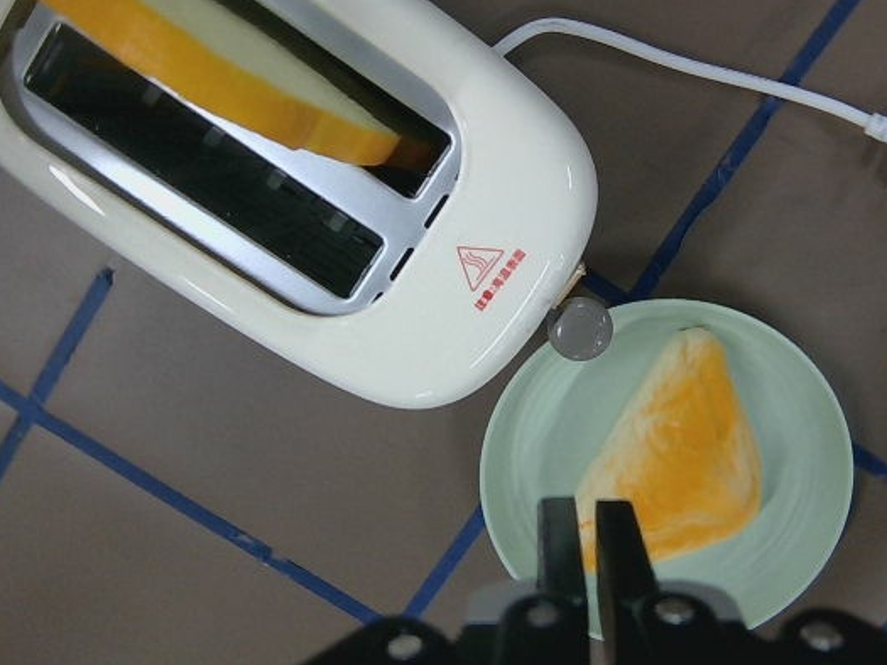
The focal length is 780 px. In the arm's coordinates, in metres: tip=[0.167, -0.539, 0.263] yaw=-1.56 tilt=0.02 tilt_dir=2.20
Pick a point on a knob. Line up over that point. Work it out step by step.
Knob: at (578, 331)
Spot straight below the gripper: (557, 322)
Gap right in the image ≈ 0.005 m
Gap up in the image ≈ 0.022 m
Image right, in the arm's axes = (cos(yaw), sin(yaw)) = (cos(-1.56), sin(-1.56)) = (0.011, -1.000)
Image up, in the arm's axes = (-sin(yaw), cos(yaw)) = (1.000, 0.011)
Move = gap right × image right + gap up × image up = 0.005 × (0.011, -1.000) + 0.022 × (1.000, 0.011) = (0.022, -0.005) m
Goal = tip + move = (0.167, -0.539) + (0.022, -0.005) = (0.189, -0.544) m
Distance to move = √(0.022² + (-0.005)²) = 0.023 m
Lined up to begin with (within 0.02 m)? 0.023 ≥ 0.02, so no
